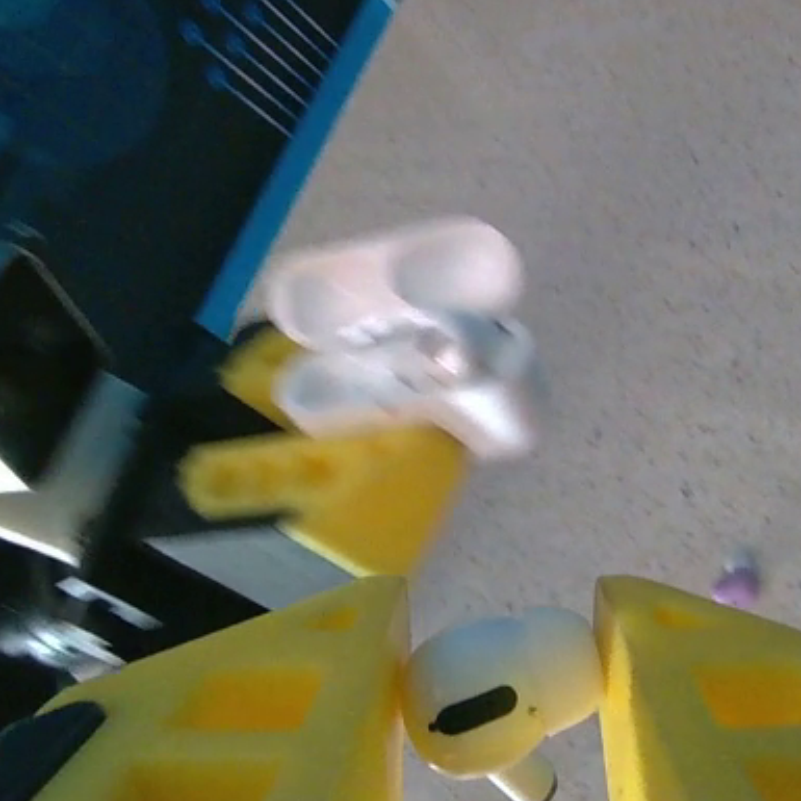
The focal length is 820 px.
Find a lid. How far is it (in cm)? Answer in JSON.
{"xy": [336, 296], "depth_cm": 18.6}
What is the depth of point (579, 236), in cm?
53.3
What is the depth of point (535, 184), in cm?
57.8
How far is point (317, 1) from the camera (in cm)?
83.0
